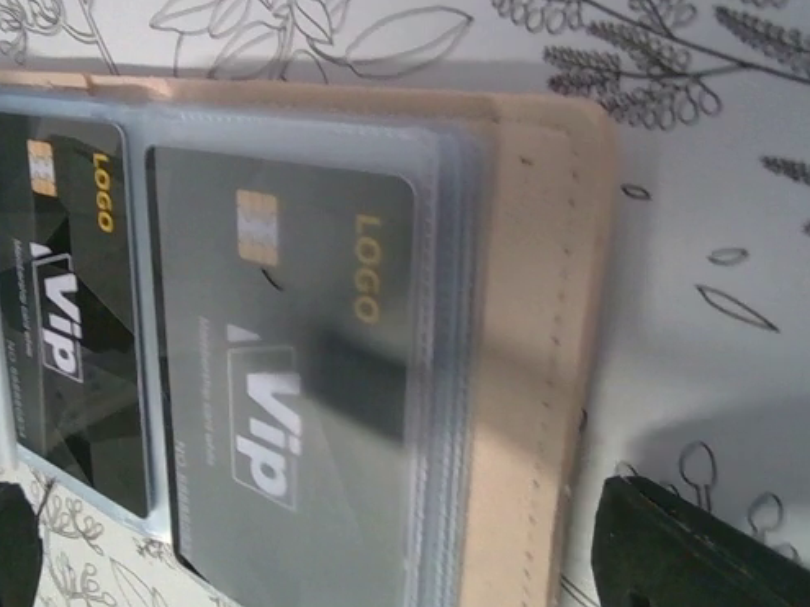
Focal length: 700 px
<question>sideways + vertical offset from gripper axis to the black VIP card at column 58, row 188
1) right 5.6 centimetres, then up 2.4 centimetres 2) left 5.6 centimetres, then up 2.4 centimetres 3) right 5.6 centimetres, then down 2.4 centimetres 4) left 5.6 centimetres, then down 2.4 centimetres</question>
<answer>2</answer>
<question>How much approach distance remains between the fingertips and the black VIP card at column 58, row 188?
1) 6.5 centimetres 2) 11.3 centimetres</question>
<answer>1</answer>
